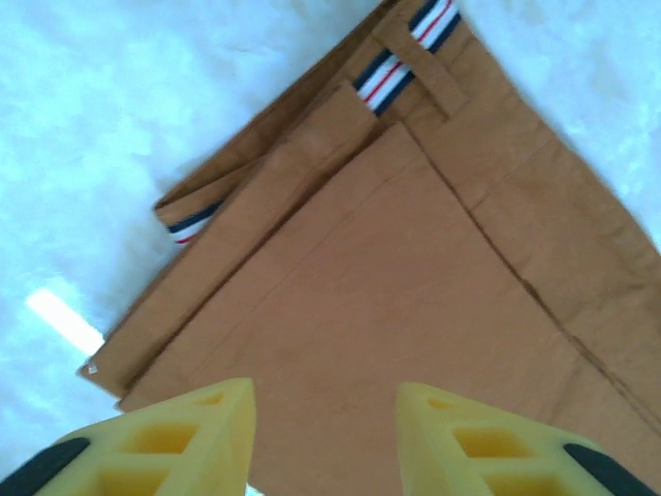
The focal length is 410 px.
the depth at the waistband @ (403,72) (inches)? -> 7.4
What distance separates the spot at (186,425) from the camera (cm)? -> 7.1
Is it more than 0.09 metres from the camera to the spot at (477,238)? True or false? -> True.
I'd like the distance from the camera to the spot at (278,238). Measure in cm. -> 19.3
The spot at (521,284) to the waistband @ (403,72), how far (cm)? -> 15.0
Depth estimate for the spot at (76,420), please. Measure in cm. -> 20.9
